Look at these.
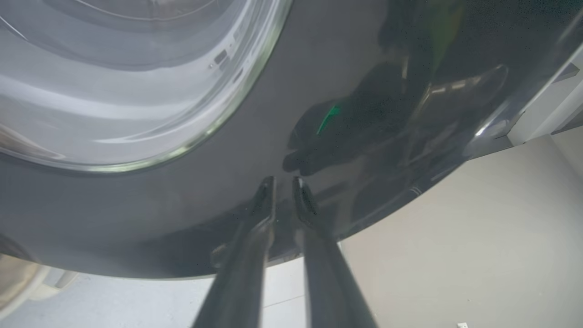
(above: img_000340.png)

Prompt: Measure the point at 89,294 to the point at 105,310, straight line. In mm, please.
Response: 50

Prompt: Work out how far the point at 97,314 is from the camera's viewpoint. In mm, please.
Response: 444

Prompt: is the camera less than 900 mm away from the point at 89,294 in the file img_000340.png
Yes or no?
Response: Yes.

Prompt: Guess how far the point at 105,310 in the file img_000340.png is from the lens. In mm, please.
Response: 461

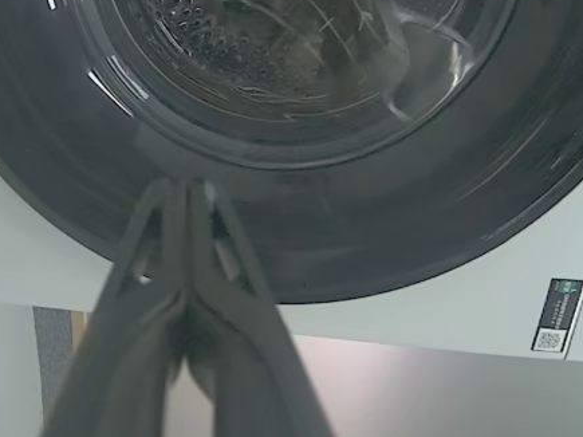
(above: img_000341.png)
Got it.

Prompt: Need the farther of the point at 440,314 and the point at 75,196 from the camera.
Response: point at 440,314

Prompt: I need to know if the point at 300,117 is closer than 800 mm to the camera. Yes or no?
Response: Yes.

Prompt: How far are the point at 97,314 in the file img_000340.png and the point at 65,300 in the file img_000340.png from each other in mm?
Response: 72

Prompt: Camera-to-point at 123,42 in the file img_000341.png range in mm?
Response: 455

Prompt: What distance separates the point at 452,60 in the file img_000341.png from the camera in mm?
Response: 444

